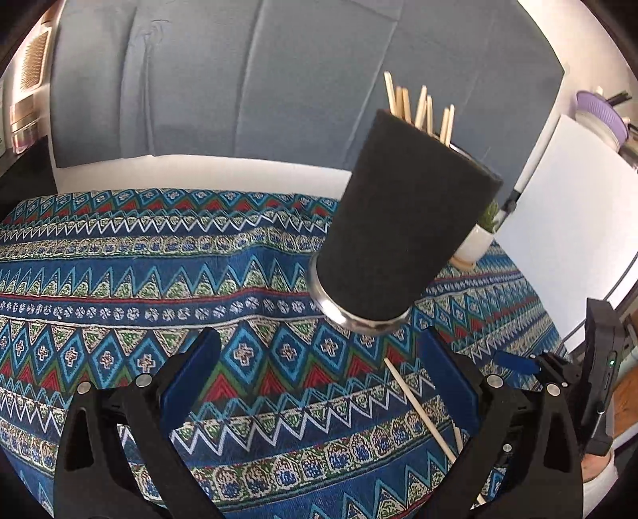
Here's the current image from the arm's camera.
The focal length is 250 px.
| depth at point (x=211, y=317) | 7.1 inches. |
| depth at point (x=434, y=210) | 5.3 inches. |
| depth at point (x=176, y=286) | 7.4 inches. |
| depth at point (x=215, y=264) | 8.5 inches. |
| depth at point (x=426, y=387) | 7.2 inches. |
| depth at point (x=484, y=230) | 11.9 inches. |
